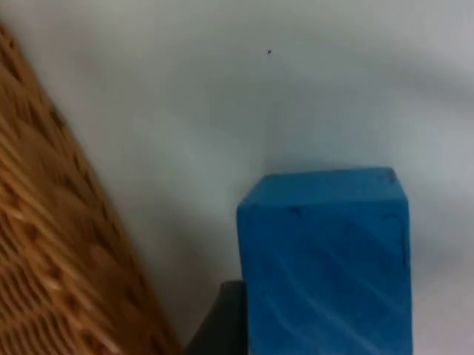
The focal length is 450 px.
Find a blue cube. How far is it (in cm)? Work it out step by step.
Position in the image: (325, 259)
Edges: (242, 265), (410, 260)
Size in the image = sqrt((410 - 242)^2 + (265 - 260)^2) = 168 px
Actual size: about 4.6 cm
Depth = focal length * actual size / size in the image = 450 * 4.6 / 168 = 12.3 cm
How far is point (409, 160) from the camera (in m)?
0.161
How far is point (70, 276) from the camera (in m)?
0.138
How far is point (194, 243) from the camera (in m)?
0.189
